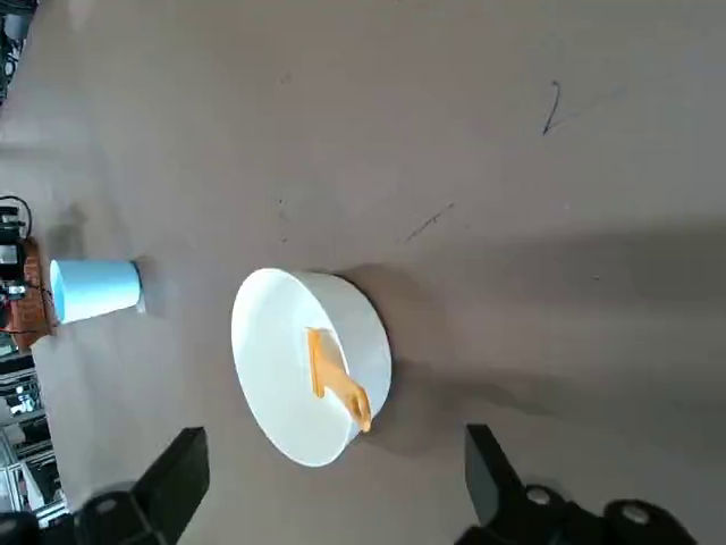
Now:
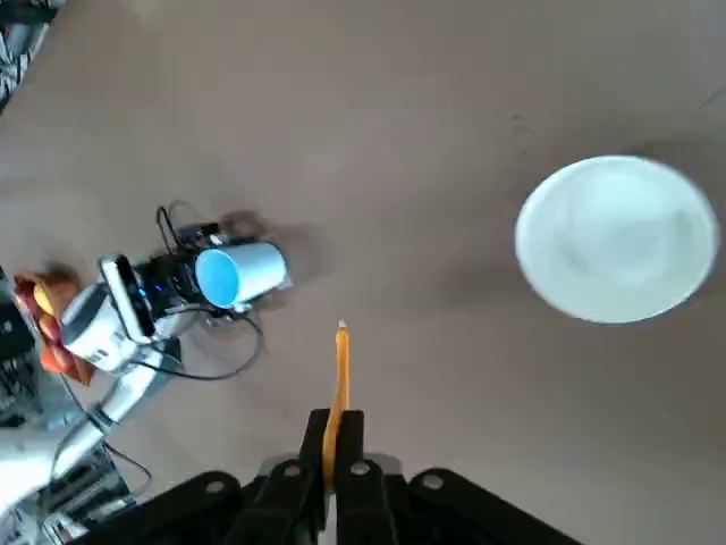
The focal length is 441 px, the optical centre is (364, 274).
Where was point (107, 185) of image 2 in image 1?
[55, 170]
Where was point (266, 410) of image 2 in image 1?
[126, 425]
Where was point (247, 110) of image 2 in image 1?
[128, 132]
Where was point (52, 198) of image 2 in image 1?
[29, 170]
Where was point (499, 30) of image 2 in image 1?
[271, 106]
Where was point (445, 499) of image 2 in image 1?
on the gripper
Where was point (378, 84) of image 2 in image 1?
[198, 134]
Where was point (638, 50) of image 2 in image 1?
[359, 159]
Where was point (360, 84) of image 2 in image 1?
[188, 131]
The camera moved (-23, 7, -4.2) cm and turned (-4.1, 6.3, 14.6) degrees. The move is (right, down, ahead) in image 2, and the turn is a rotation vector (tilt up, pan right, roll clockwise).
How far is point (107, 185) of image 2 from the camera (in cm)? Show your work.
Same point in image 1: (55, 170)
Lens distortion: small
Corrected for the turn = (55, 170) rotated by (4.1, -6.3, -14.6) degrees = (-52, 222)
Disparity in x = -52 - 107 = -159 px
Pixels from centre = -52 - 364 = -416 px
Depth = (focal length * move right - pixels from centre * move ahead) / disparity = (441 * (-23) - (-416) * (-4.2)) / (-159) = (-10143 - 1747.2) / (-159) = -11890.2 / (-159) = 74.8 cm
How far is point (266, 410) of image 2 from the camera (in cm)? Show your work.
Same point in image 1: (126, 425)
Lens distortion: small
Corrected for the turn = (126, 425) rotated by (4.1, -6.3, -14.6) degrees = (112, 462)
Disparity in x = 112 - 266 = -154 px
Pixels from centre = 112 - 364 = -252 px
Depth = (focal length * move right - pixels from centre * move ahead) / disparity = (441 * (-23) - (-252) * (-4.2)) / (-154) = (-10143 - 1058.4) / (-154) = -11201.4 / (-154) = 72.7 cm
